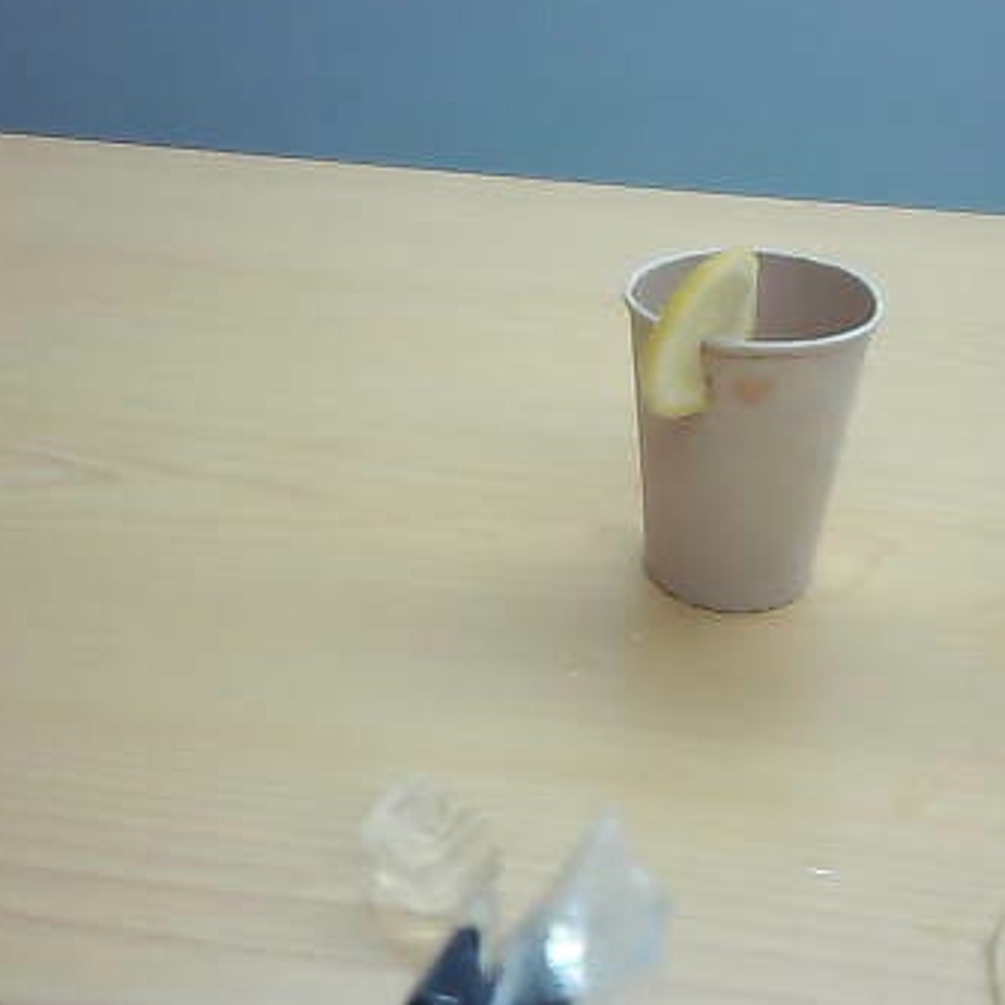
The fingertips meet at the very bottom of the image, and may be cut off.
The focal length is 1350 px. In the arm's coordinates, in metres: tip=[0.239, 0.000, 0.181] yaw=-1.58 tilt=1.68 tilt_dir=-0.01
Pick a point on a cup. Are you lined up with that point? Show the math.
Cup: pixel (737, 474)
Where the gripper would land if lowered vertically: below the picture
Error right in the picture ≈ 0.040 m
Error up in the picture ≈ 0.274 m
Picture right, in the arm's axes = (cos(yaw), sin(yaw)) = (cos(-1.58), sin(-1.58)) = (-0.009, -1.000)
Picture up, in the arm's axes = (-sin(yaw), cos(yaw)) = (1.000, -0.009)
Move = error right × picture right + error up × picture up = 0.040 × (-0.009, -1.000) + 0.274 × (1.000, -0.009) = (0.274, -0.042) m
Target = tip + move = (0.239, 0.000) + (0.274, -0.042) = (0.513, -0.042) m
Distance to move = √(0.274² + (-0.042)²) = 0.277 m
Lined up (within 0.02 m)? 0.277 ≥ 0.02, so no
